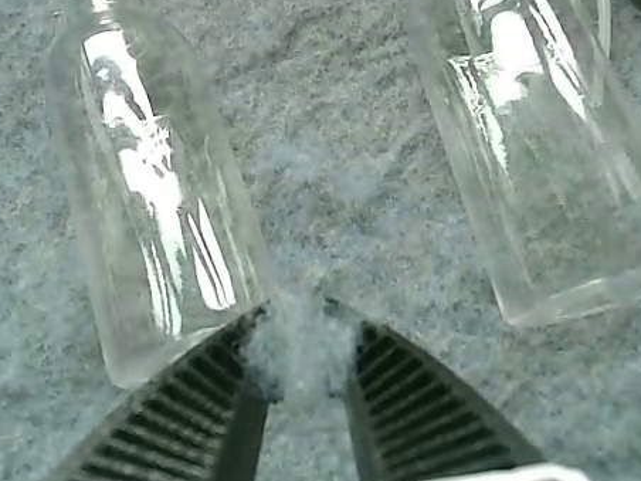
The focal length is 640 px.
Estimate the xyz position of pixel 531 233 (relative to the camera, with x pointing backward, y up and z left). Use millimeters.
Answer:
(-166, 2, -54)

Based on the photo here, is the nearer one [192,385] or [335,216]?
[192,385]

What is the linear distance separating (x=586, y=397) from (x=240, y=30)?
142 millimetres

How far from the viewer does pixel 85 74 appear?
6.27 inches

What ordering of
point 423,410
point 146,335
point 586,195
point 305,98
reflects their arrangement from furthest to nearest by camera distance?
1. point 305,98
2. point 586,195
3. point 146,335
4. point 423,410

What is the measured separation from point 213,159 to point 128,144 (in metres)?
0.02

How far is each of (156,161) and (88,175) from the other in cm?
1.6

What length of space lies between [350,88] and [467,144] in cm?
3.8

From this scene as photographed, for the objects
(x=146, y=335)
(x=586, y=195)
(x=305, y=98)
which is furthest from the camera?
(x=305, y=98)

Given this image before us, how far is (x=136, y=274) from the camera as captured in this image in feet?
0.47

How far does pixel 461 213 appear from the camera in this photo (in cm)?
17.0

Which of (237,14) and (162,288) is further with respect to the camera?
(237,14)

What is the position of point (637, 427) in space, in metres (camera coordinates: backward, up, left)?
(-0.149, -0.043, -0.072)

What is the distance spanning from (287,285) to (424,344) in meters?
0.04

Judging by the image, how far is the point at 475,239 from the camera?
167 millimetres

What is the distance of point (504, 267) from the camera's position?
0.16 m

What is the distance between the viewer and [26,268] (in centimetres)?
18.3

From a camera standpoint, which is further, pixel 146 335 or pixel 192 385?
pixel 146 335

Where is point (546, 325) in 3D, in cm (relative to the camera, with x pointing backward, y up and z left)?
(-15.8, -2.1, -5.5)

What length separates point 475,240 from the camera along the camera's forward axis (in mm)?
167

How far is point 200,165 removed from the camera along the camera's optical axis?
0.16m

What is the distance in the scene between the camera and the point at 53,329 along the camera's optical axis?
176mm

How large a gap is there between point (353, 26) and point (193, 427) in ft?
0.45
